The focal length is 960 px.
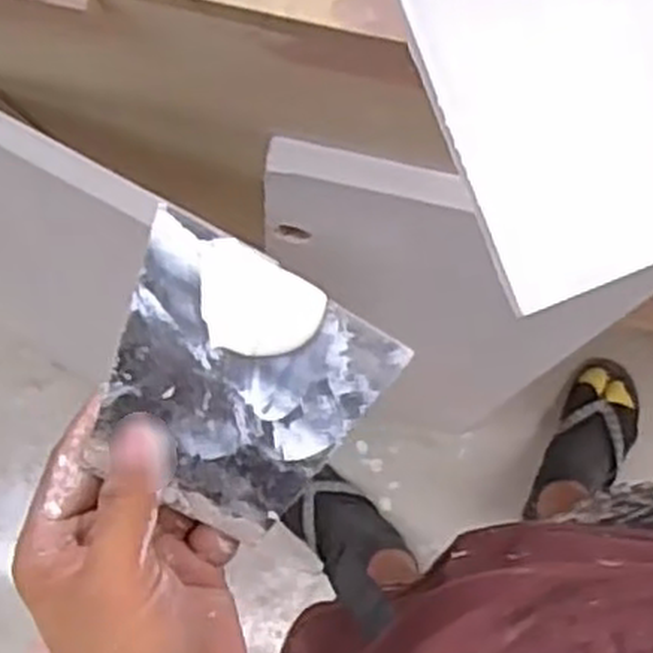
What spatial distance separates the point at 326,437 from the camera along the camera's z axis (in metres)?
0.375

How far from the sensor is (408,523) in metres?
1.376

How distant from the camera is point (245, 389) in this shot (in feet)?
1.197

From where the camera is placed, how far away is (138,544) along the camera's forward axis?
324mm

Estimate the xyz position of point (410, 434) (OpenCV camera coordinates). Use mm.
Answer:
(122, 161, 1405)

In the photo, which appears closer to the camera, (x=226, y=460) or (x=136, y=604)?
(x=136, y=604)

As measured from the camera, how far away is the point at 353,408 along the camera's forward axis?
1.237 ft

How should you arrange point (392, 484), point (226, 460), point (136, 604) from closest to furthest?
point (136, 604)
point (226, 460)
point (392, 484)

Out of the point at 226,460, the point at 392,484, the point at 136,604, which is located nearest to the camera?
the point at 136,604

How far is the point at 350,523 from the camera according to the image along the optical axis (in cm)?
128.4

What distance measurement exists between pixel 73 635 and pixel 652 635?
196 mm

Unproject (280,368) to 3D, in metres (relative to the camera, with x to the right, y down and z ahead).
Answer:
(-0.018, 0.017, 0.367)

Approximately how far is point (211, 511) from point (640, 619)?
160 millimetres

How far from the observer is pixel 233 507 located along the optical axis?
0.368 metres

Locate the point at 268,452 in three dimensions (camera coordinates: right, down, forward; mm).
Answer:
(-23, 49, 368)

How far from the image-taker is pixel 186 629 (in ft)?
1.075

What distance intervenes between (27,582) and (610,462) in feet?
3.608

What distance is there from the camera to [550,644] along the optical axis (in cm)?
33.1

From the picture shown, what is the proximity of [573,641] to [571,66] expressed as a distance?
0.220 m

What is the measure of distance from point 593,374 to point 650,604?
1039 millimetres

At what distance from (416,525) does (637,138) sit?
104.4cm

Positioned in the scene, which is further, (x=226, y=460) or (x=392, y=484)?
(x=392, y=484)
